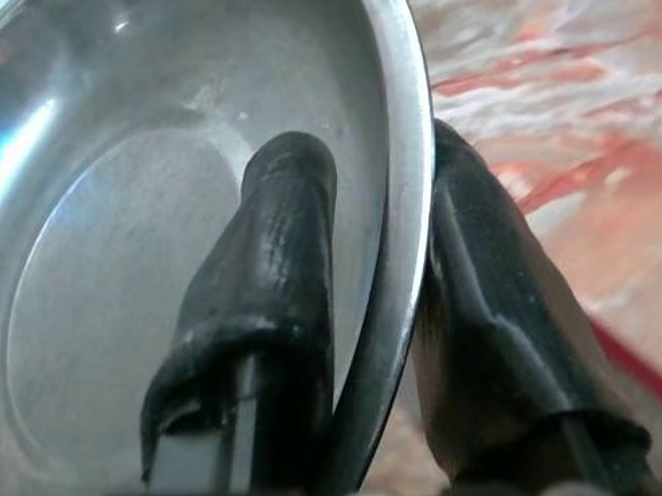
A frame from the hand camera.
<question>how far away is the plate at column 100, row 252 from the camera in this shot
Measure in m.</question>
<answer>0.16 m</answer>
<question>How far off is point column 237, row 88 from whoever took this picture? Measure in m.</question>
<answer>0.15 m</answer>
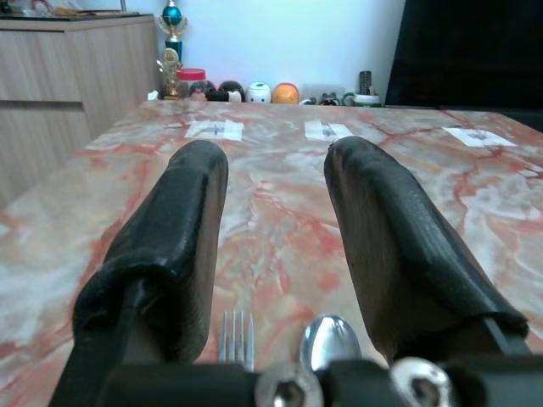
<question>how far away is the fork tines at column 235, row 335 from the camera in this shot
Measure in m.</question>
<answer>0.25 m</answer>
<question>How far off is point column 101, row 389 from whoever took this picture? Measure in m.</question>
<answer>0.05 m</answer>
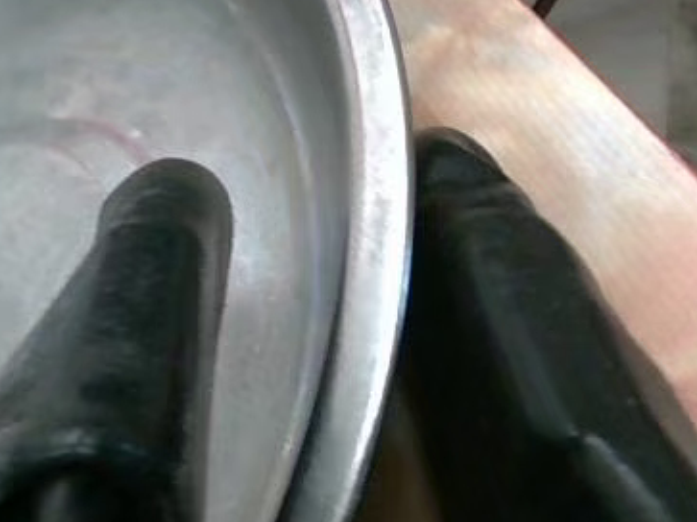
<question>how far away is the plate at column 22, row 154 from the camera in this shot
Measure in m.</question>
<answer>0.15 m</answer>
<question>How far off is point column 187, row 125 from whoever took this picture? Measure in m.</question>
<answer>0.13 m</answer>
